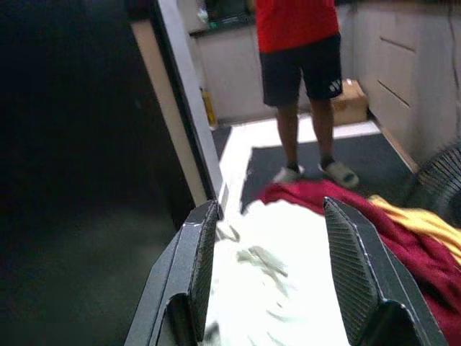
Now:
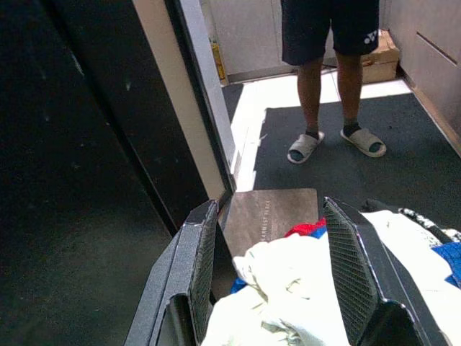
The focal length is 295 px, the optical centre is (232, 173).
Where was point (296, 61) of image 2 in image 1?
[274, 103]
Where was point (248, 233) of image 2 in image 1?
hidden
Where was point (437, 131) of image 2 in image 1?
[403, 163]
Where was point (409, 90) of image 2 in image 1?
[378, 130]
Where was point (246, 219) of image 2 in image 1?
hidden
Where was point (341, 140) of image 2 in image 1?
[319, 173]
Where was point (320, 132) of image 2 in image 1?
[301, 167]
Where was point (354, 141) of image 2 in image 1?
[330, 173]
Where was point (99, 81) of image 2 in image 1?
[121, 98]
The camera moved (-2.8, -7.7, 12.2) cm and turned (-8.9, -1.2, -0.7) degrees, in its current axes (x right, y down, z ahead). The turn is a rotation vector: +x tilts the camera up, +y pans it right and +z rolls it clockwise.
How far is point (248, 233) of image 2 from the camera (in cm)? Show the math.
Same point in image 1: hidden, so can't triangulate
Depth by eye ≈ 110.3 cm
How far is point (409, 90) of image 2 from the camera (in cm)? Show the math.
Same point in image 1: (378, 130)
Lens distortion: small
Corrected for the turn = (378, 130) rotated by (8.9, 1.2, 0.7) degrees = (392, 83)
Disparity in x = 392 − 409 = -17 px
Pixels from centre = 392 − 232 = 160 px
Depth = (focal length × move right − pixels from centre × move ahead) ÷ disparity = (295 × (-2.8) − 160 × 12.2) ÷ (-17) = (-826 − 1952) ÷ (-17) = -2778 ÷ (-17) = 163.4 cm
